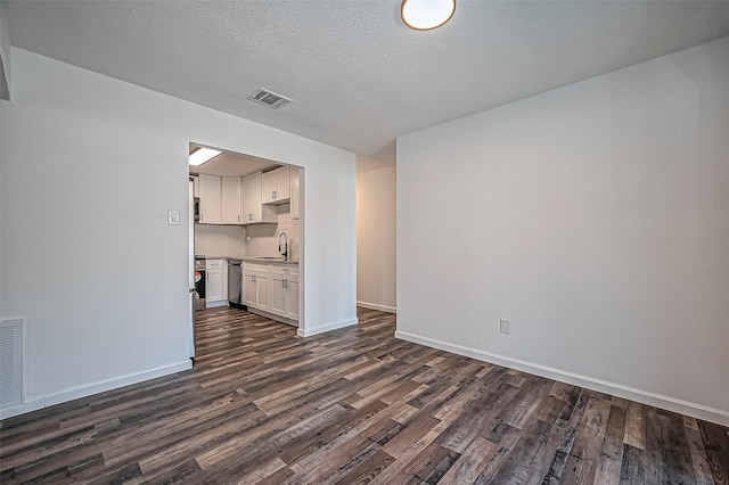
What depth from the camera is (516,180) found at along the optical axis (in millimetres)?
2949

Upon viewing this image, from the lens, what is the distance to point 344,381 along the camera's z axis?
2.65 metres

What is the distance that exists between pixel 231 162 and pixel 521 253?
14.8 ft

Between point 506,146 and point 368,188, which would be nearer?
point 506,146

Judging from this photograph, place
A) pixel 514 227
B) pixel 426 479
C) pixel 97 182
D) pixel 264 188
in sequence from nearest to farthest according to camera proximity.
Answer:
pixel 426 479, pixel 97 182, pixel 514 227, pixel 264 188

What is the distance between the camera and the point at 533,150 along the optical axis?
285 cm

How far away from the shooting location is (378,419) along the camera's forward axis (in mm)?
2084

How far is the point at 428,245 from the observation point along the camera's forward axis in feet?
11.9

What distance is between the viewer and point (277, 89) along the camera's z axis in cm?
269

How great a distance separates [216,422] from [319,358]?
4.17ft

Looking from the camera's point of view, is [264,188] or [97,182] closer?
[97,182]

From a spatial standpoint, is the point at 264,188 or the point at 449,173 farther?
the point at 264,188

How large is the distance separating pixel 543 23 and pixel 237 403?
3330 millimetres

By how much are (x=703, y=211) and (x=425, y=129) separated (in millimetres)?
2503

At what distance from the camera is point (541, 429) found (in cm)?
197

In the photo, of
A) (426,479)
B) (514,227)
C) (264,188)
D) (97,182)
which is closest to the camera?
(426,479)

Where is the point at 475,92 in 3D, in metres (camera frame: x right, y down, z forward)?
(1.01, -1.36, 2.76)

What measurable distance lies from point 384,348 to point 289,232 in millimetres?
3014

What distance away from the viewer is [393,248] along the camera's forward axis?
5.41 metres

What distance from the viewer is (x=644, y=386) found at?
2.31m

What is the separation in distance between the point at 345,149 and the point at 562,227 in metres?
2.96

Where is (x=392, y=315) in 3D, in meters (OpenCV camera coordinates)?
(0.47, 1.25, 5.15)

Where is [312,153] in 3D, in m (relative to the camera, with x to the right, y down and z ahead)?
(-0.69, -1.19, 4.06)
